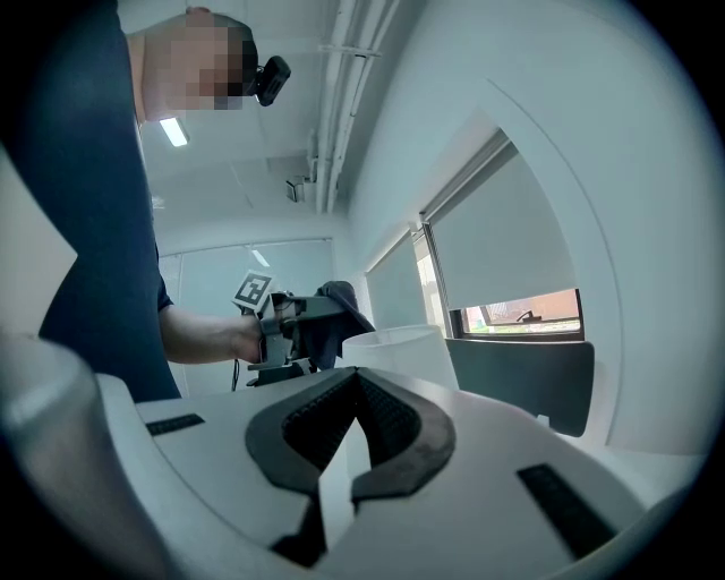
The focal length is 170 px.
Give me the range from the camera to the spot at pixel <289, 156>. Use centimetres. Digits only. 227.0
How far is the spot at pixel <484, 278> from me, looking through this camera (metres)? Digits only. 0.718
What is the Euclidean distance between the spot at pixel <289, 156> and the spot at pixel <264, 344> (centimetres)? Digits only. 317.6
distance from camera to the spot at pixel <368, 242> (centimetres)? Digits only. 183.0
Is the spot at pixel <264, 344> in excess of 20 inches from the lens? Nope
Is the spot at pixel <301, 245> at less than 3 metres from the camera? Yep
